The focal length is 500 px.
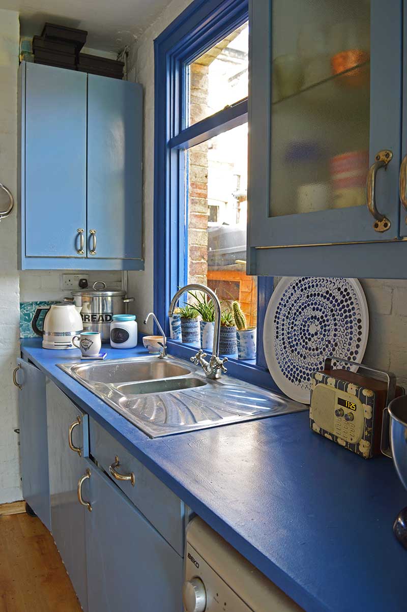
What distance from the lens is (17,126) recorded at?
2.52 metres

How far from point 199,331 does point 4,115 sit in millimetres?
1483

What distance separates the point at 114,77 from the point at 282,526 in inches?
101

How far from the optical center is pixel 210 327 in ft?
6.89

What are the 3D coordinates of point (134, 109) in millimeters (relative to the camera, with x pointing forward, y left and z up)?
(2645, 368, 1049)

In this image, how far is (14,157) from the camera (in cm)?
255

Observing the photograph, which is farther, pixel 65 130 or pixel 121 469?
pixel 65 130

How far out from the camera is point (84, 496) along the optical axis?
1.59 meters

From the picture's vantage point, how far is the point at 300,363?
1.52 m

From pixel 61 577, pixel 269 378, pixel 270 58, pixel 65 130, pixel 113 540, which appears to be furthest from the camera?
pixel 65 130

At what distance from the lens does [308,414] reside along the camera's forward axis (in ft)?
4.59

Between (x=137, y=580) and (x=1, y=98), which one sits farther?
(x=1, y=98)

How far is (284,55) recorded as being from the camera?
1.12 meters

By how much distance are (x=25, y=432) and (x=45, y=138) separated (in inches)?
57.3

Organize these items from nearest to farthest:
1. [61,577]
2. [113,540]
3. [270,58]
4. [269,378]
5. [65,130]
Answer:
[270,58] → [113,540] → [269,378] → [61,577] → [65,130]

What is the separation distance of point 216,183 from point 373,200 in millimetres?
1564

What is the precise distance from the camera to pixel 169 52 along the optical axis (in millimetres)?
2402

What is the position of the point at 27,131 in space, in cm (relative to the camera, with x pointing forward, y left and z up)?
(238, 85, 84)

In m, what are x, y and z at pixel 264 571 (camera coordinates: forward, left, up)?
(0.73, -0.09, -0.39)

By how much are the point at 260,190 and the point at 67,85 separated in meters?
1.73

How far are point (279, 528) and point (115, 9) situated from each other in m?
2.50

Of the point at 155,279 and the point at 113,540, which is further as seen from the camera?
the point at 155,279

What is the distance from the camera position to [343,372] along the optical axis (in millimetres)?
1227
